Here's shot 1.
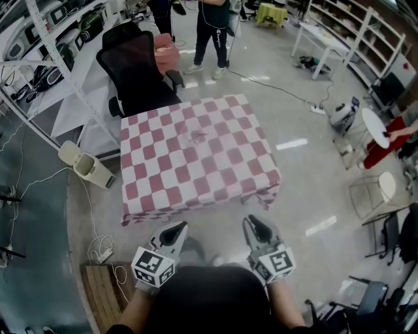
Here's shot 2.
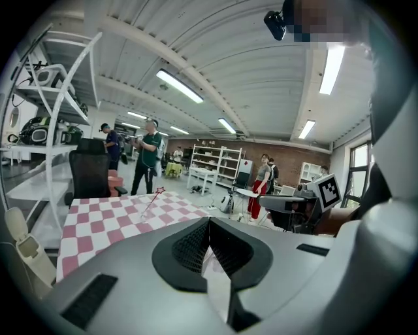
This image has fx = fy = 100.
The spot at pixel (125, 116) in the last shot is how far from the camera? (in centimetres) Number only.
417

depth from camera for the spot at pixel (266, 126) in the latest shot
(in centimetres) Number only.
319

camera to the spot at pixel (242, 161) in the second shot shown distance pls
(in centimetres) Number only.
415

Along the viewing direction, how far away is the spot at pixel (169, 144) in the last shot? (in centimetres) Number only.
579

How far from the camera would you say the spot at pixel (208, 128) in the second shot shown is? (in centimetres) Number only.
479

